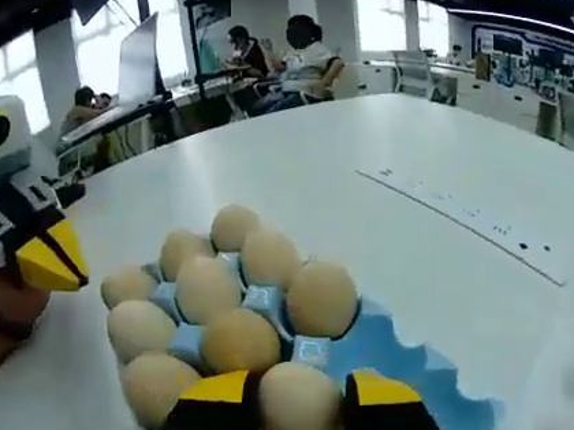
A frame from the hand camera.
[request] So is the spot at x=260, y=240 further from the camera than 12 centimeters, would you say? True or false?
[reply] True
[request] From this vantage point, how far off is the spot at x=371, y=133? No need to be exact. Tell me briefly.
[reply] It's roughly 52 centimeters from the lens.
[request] Depth of the spot at x=403, y=118 from the viewer? No need to be exact. Tell me briefly.
[reply] The spot at x=403, y=118 sits about 62 centimeters away.
[request] What's the depth of the spot at x=360, y=321 in this frame? No need to be exact. Tell me briefly.
[reply] Its depth is about 14 centimeters.
